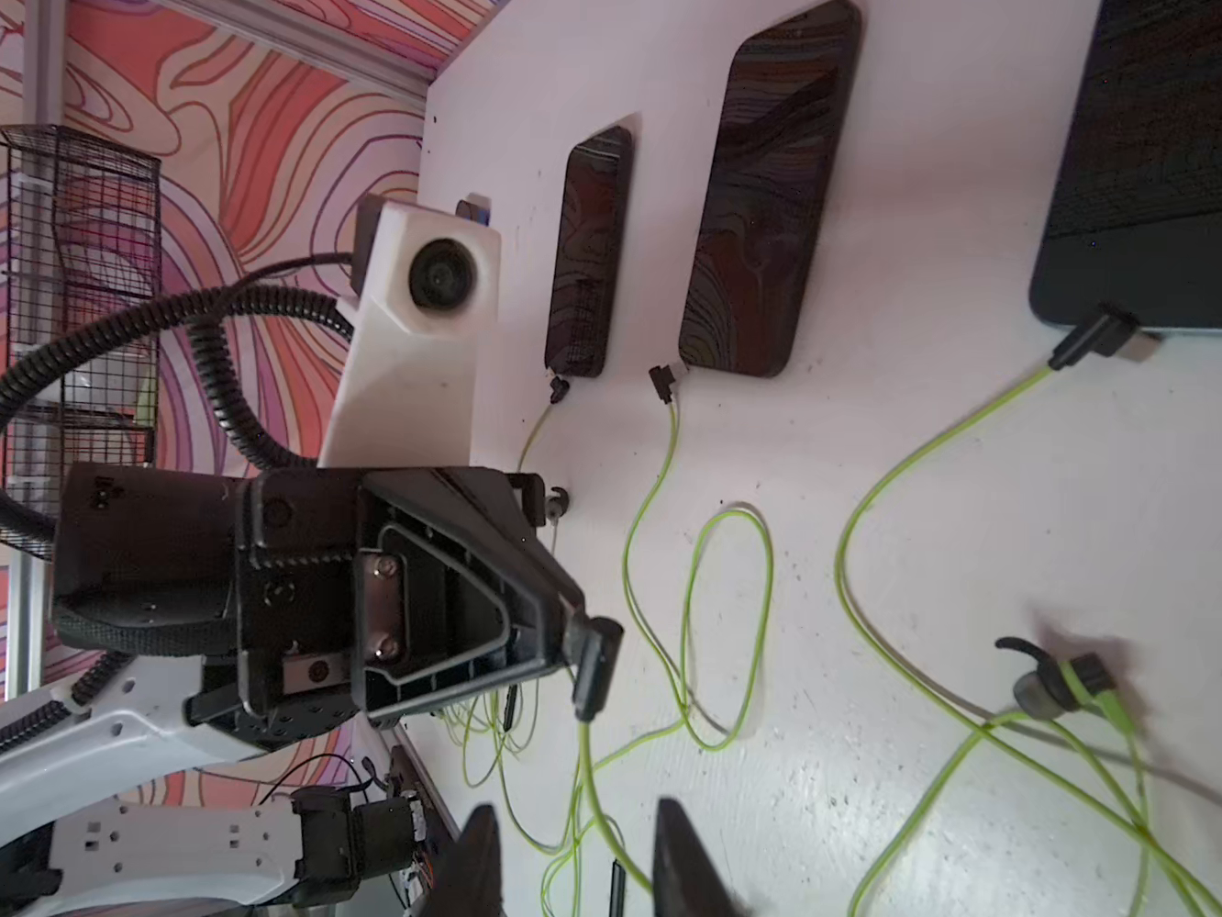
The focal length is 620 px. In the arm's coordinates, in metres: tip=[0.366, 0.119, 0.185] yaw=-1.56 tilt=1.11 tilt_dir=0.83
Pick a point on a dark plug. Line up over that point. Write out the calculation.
Dark plug: pixel (594, 663)
Spot straight below the gripper: (583, 836)
Gap right in the picture ~ -0.019 m
Gap up in the picture ~ 0.022 m
Picture right, in the arm's axes = (cos(yaw), sin(yaw)) = (cos(-1.56), sin(-1.56)) = (0.011, -1.000)
Picture up, in the arm's axes = (-sin(yaw), cos(yaw)) = (1.000, 0.011)
Move = gap right * picture right + gap up * picture up = -0.019 * (0.011, -1.000) + 0.022 * (1.000, 0.011) = (0.022, 0.019) m
New position = tip + move = (0.366, 0.119) + (0.022, 0.019) = (0.388, 0.138) m
Distance to move = sqrt(0.022**2 + 0.019**2) = 0.029 m
Lined up already (within 0.02 m)? 0.029 >= 0.02, so no
